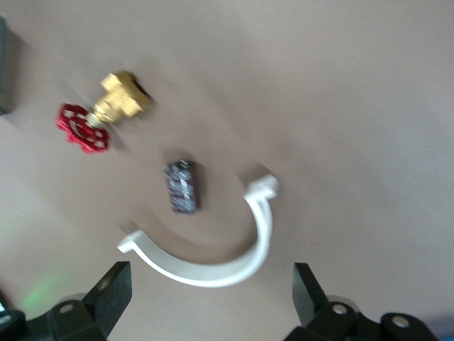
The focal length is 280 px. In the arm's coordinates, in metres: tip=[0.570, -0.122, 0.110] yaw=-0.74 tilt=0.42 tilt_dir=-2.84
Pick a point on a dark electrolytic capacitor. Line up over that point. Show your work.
Dark electrolytic capacitor: at (180, 172)
Spot straight below the gripper: (244, 185)
Gap right in the image ≈ -0.056 m
Gap up in the image ≈ 0.020 m
Image right, in the arm's axes = (cos(yaw), sin(yaw)) = (cos(-0.74), sin(-0.74)) = (0.738, -0.674)
Image up, in the arm's axes = (-sin(yaw), cos(yaw)) = (0.674, 0.738)
Move = gap right × image right + gap up × image up = -0.056 × (0.738, -0.674) + 0.020 × (0.674, 0.738) = (-0.028, 0.053) m
Goal = tip + move = (0.570, -0.122) + (-0.028, 0.053) = (0.542, -0.069) m
Length of the move = √((-0.028)² + 0.053²) = 0.060 m
Lined up already (within 0.02 m)? 0.060 ≥ 0.02, so no
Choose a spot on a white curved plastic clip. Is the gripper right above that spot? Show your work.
White curved plastic clip: at (228, 273)
Spot straight below the gripper: (244, 185)
Gap right in the image ≈ -0.016 m
Gap up in the image ≈ -0.104 m
Image right, in the arm's axes = (cos(yaw), sin(yaw)) = (cos(-0.74), sin(-0.74)) = (0.738, -0.674)
Image up, in the arm's axes = (-sin(yaw), cos(yaw)) = (0.674, 0.738)
Move = gap right × image right + gap up × image up = -0.016 × (0.738, -0.674) + (-0.104) × (0.674, 0.738) = (-0.082, -0.066) m
Goal = tip + move = (0.570, -0.122) + (-0.082, -0.066) = (0.488, -0.188) m
Length of the move = √((-0.082)² + (-0.066)²) = 0.105 m
Lined up (within 0.02 m)? 0.105 ≥ 0.02, so no
